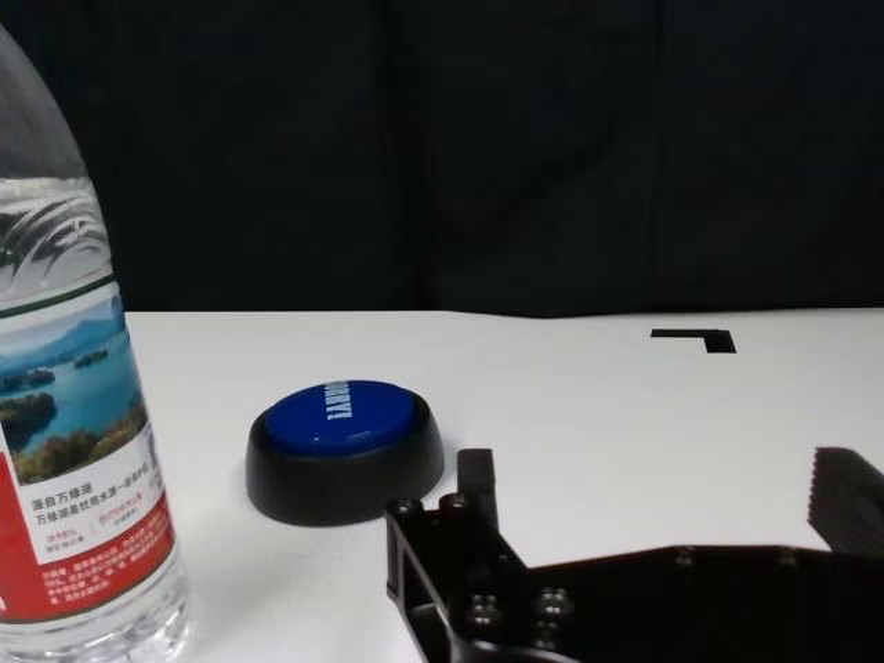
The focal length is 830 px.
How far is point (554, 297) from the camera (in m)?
0.56
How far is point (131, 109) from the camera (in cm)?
57.0
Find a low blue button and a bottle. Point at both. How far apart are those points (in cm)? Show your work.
Low blue button: at (348, 417), depth ≈ 34.5 cm
Bottle: at (93, 587), depth ≈ 23.7 cm
Difference across the image ≈ 6.9 cm
Depth difference = 34.5 - 23.7 = 10.8 cm
Straight-line distance = √(difference across the image² + depth difference²) = √(6.9² + 10.8²) = 12.8 cm
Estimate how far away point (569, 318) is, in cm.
56.6
